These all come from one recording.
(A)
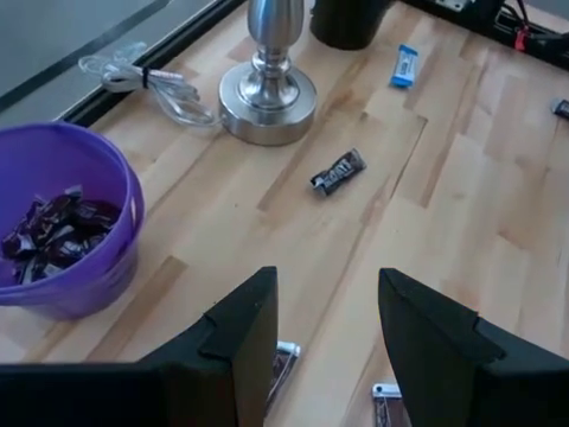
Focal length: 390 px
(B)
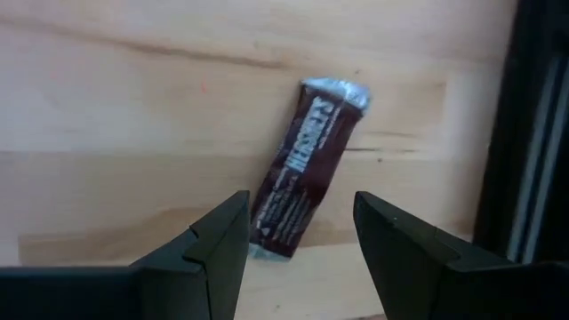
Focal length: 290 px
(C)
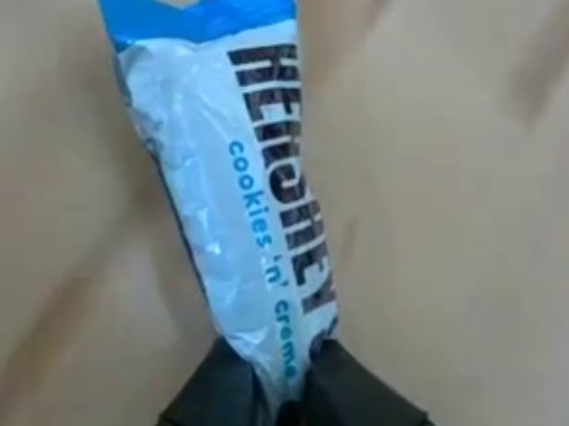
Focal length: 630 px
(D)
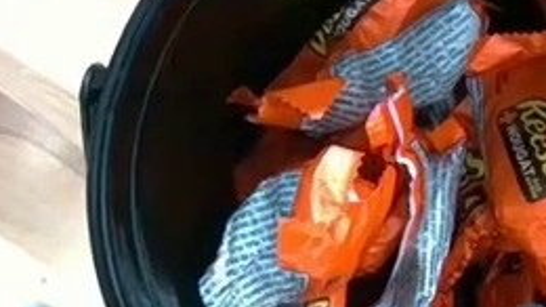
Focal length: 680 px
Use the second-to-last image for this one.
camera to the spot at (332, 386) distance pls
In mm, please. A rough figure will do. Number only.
87
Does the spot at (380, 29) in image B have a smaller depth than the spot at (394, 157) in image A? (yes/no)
Yes
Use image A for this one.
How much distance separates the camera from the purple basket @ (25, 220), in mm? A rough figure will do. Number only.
354
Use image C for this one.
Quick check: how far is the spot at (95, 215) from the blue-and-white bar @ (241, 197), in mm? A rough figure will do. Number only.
24
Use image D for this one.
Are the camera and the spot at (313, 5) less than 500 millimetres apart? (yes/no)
Yes
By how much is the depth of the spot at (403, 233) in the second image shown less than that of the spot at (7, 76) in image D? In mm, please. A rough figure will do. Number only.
187
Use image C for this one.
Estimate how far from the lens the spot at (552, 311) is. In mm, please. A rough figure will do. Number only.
133
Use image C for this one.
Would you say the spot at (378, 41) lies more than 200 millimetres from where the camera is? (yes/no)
No
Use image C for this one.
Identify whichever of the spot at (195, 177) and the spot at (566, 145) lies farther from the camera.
spot at (566, 145)
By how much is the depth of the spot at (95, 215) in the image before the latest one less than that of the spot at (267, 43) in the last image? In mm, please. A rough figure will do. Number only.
95
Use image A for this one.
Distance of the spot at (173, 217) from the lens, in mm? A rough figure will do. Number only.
416
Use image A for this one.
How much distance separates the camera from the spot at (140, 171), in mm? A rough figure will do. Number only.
444
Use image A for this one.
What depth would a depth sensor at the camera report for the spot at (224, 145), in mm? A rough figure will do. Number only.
478
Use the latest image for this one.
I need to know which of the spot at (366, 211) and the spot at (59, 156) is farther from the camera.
spot at (59, 156)
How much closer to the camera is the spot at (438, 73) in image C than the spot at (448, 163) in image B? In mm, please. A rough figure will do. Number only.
34
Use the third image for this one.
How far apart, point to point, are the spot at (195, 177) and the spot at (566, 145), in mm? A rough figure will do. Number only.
86
